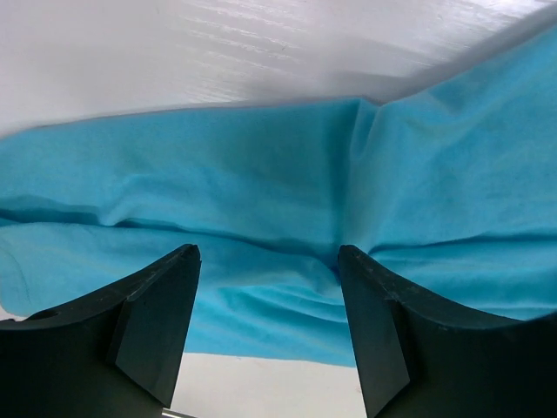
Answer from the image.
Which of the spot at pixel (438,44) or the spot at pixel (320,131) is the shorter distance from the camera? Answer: the spot at pixel (438,44)
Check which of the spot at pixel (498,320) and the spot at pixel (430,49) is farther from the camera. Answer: the spot at pixel (430,49)
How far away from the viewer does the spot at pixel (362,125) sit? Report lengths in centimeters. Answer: 13.7 centimeters
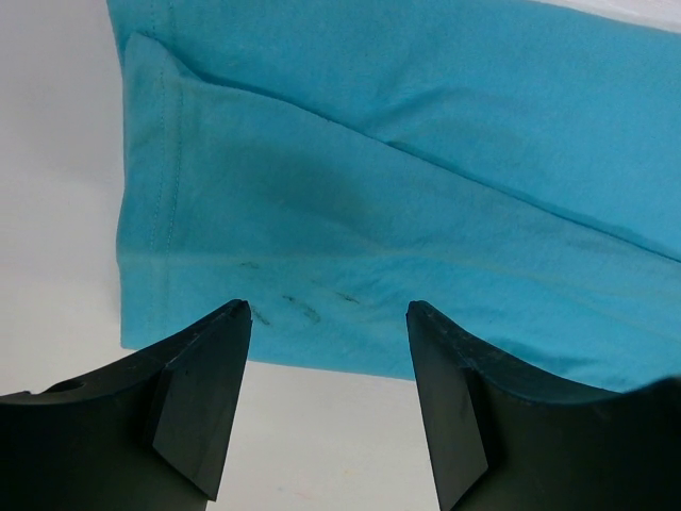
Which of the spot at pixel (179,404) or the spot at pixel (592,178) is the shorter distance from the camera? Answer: the spot at pixel (179,404)
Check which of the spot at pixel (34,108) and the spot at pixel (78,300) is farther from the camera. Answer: the spot at pixel (78,300)
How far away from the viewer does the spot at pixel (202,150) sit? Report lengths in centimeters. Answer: 17.1 centimeters
